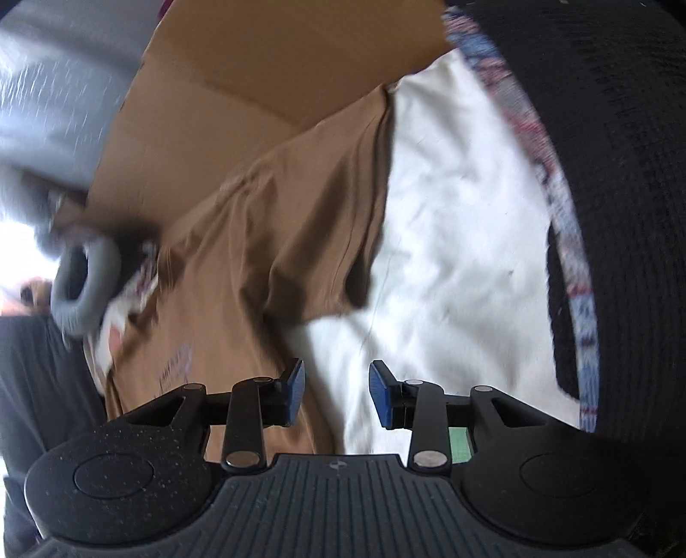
Prompt: Using depth, how far is point (88,140) from point (303,220)?
(1) 0.256 m
(2) 0.495 m
Response: 2

Prompt: Find the distance between point (340,427) and the camera.
(1) 0.561 m
(2) 0.320 m
(3) 0.182 m
(4) 0.984 m
Response: 3

Prompt: Distance of point (70,250) from the lens?
(1) 1.852 m
(2) 0.634 m
(3) 1.083 m
(4) 3.167 m
Response: 2

